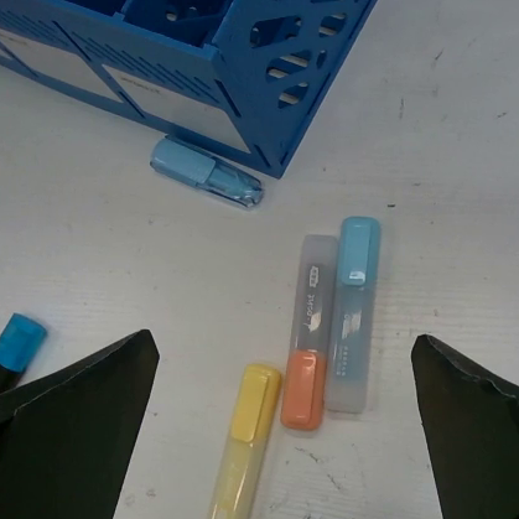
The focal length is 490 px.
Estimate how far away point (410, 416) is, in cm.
28.2
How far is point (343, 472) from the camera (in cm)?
28.3
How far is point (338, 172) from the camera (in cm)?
32.0
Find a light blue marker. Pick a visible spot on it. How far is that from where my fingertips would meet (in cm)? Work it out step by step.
Where the fingertips would meet: pixel (283, 346), depth ≈ 14.9 cm
Light blue marker: pixel (359, 244), depth ≈ 29.2 cm
Ahead = object depth - fingertip depth = 29.2 - 14.9 = 14.3 cm
Right of the fingertips ≈ 4.0 cm
Down from the fingertips ≈ -4.5 cm
Straight-line distance = √(ahead² + right² + down²) = √(14.3² + 4.0² + (-4.5)²) = 15.5 cm
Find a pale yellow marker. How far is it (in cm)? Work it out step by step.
Location: (255, 408)
Opposite edges: (220, 462), (258, 472)
Size in pixels = √((258 - 220)² + (472 - 462)²) = 39 px
Real size ≈ 2.4 cm
Depth = focal length · real size / size in pixels = 490 · 2.4 / 39 = 30.2 cm
